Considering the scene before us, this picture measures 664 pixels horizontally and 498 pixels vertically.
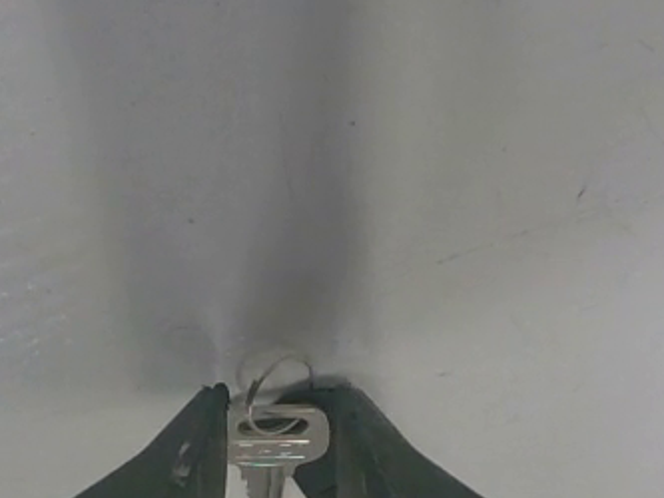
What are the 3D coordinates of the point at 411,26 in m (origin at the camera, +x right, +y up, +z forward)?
(0.012, 0.033, 0.119)

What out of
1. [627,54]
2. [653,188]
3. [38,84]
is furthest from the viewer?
[653,188]

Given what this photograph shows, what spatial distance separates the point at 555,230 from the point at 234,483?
8.9 centimetres

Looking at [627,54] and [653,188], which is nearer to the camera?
[627,54]

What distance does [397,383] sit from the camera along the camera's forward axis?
16.8 centimetres

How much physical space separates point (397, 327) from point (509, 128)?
0.150 feet

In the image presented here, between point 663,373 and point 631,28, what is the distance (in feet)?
0.33

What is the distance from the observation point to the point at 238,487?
17.6 cm

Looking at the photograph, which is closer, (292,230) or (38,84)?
(38,84)

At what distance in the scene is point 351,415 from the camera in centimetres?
12.4

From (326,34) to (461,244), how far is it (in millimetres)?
51

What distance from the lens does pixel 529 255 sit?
0.16 m

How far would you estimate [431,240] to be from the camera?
146 millimetres

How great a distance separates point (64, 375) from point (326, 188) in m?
0.06

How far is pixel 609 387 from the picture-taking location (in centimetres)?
19.3

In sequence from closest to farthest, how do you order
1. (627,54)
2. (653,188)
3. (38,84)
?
1. (38,84)
2. (627,54)
3. (653,188)

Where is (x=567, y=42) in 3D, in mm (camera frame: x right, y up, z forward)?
(37, 32, 129)

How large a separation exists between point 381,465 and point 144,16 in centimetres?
6.8

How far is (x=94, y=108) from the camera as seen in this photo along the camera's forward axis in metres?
0.11

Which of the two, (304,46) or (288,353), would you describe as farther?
(288,353)

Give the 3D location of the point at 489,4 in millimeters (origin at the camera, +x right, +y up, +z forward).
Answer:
(23, 36, 120)

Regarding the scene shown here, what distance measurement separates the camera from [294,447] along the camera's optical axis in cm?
16.3

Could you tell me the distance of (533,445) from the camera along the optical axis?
19.9 centimetres
